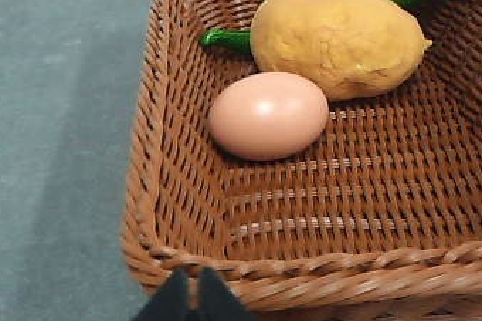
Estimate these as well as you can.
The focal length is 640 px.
1. Horizontally in the photo, is the path from the pink egg to the wicker basket near <464, 199> to the right or to the left?
A: right B: left
A
2. Given the wicker basket near <464, 199>, is the pink egg down or up from it in the picture?
A: down B: up
B
3. Is the pink egg narrow enough relative to a 12 centimetres gripper opening?
A: Yes B: No
A
